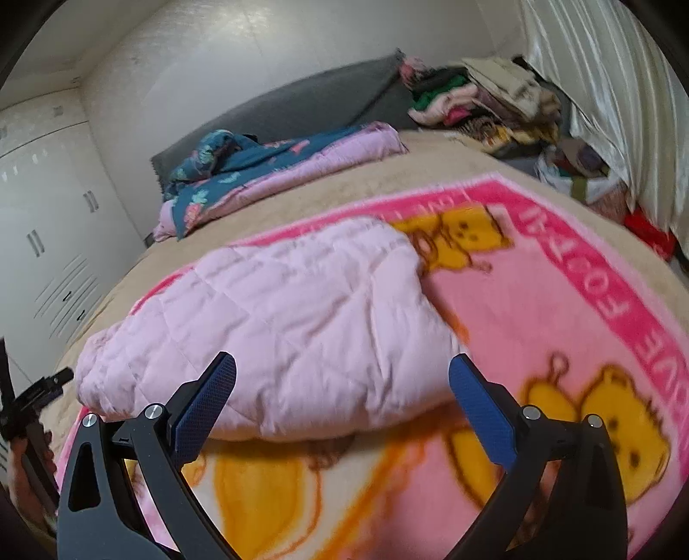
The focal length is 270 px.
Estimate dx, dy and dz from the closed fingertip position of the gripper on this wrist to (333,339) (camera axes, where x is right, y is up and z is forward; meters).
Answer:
(-0.009, -0.007, 0.069)

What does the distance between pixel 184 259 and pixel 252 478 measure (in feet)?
2.990

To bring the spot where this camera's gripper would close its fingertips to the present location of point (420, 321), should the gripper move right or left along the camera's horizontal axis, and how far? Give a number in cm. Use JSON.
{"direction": "right", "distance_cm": 5.5}

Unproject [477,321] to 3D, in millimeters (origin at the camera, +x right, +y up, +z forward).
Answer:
(143, -42, 255)

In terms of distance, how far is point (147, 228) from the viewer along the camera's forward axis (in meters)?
2.203

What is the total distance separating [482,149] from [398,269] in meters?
1.315

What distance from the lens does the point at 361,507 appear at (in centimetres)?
14.9

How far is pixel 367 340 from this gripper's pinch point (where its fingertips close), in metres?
0.062

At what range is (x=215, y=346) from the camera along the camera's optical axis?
212 mm

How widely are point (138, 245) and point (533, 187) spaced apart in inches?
125.57

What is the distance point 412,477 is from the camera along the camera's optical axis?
0.524 ft

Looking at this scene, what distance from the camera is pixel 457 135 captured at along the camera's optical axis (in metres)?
1.145

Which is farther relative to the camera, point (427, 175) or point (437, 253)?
point (427, 175)

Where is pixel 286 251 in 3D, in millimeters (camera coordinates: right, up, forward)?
(-72, 39, 332)

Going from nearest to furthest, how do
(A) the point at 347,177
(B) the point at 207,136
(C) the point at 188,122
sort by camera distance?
(A) the point at 347,177, (B) the point at 207,136, (C) the point at 188,122

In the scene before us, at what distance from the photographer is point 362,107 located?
1532 mm

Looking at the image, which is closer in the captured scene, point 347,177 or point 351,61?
point 347,177

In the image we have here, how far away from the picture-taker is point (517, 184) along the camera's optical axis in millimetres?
474

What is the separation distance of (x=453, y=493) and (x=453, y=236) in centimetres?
35.8

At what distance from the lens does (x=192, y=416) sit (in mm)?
69

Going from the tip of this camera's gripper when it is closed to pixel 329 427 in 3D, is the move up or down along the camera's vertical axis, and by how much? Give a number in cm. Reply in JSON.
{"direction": "down", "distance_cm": 7.0}

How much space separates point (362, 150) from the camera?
3.403 feet

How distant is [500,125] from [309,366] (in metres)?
1.572

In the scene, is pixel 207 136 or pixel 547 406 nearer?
pixel 547 406

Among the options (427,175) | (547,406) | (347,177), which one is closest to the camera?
(547,406)

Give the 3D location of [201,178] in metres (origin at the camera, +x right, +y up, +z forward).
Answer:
(-0.797, 0.584, 1.253)

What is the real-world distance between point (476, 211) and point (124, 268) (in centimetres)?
288.8
